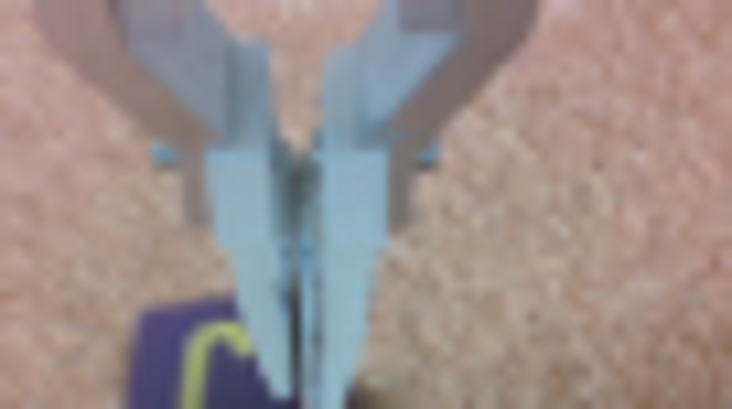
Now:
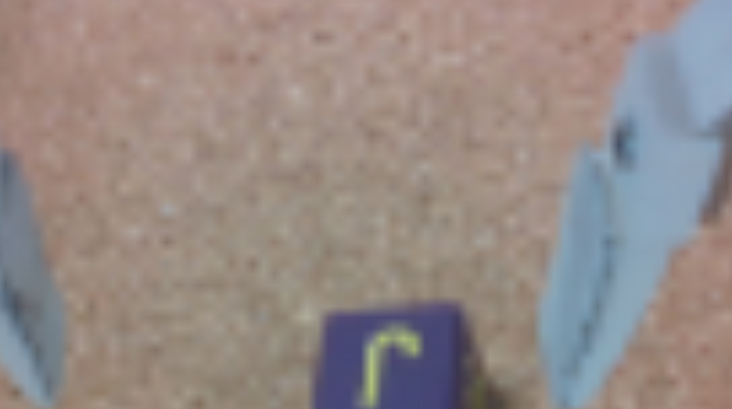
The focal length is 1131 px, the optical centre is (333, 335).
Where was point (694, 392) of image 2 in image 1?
[611, 380]
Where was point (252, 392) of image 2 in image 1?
out of view
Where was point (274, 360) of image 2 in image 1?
[101, 382]
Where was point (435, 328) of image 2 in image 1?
hidden
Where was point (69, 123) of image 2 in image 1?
out of view
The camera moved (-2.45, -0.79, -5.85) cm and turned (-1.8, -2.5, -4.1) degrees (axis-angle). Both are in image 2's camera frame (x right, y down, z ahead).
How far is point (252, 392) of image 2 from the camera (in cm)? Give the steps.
In image 1: out of view, so can't triangulate
Depth: about 30.9 cm
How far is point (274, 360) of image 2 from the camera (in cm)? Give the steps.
In image 1: (101, 382)
Lens distortion: small
Corrected for the turn = (101, 382) rotated by (1.8, 2.5, 4.1) degrees = (151, 331)
Shift in x = 151 - 274 = -123 px
Pixels from centre = 151 - 333 = -182 px
Depth = (focal length * move right - pixels from centre * move ahead) / shift = (1131 * (-2.45) - (-182) * (-5.85)) / (-123) = (-2770.95 - 1064.7) / (-123) = -3835.65 / (-123) = 31.2 cm
